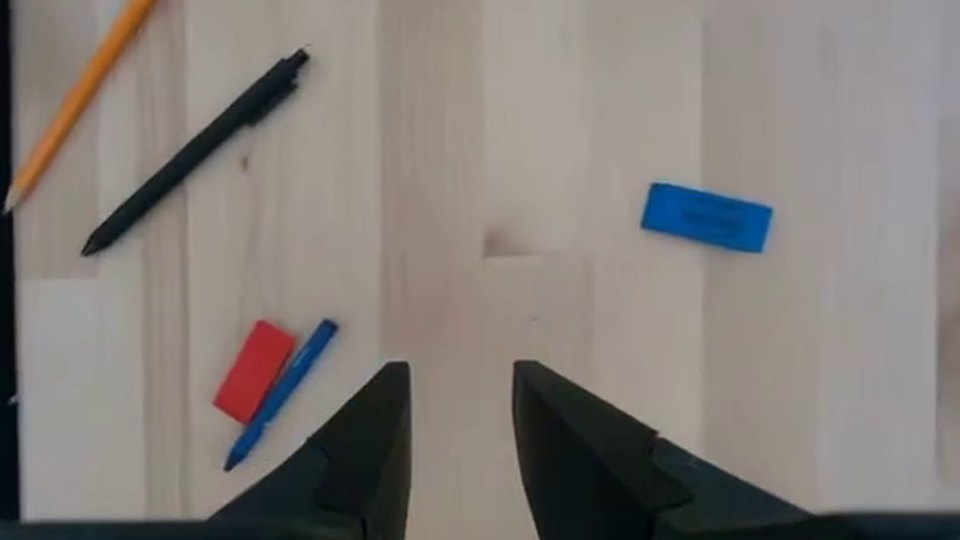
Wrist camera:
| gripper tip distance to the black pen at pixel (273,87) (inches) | 8.3 |
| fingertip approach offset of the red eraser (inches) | 6.1 |
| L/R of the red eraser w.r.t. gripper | left |
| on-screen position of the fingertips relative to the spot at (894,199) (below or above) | below |
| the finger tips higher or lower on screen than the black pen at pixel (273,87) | lower |
